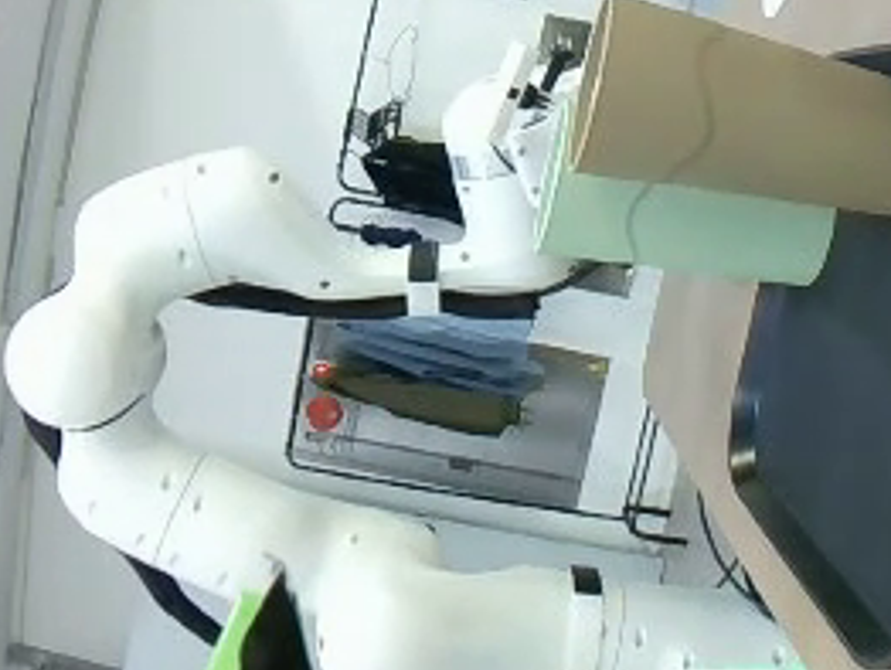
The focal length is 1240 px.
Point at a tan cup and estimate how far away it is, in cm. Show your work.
Location: (695, 100)
Endpoints: (738, 193), (768, 43)
Size in the image = √((768 - 738)² + (193 - 43)²) = 153 px
Real size ≈ 6.9 cm
Distance from the camera = focal length × real size / size in the image = 1240 × 6.9 / 153 = 55.9 cm
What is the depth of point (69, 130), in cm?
406.4
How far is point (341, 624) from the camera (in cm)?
89.9
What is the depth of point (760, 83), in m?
0.539
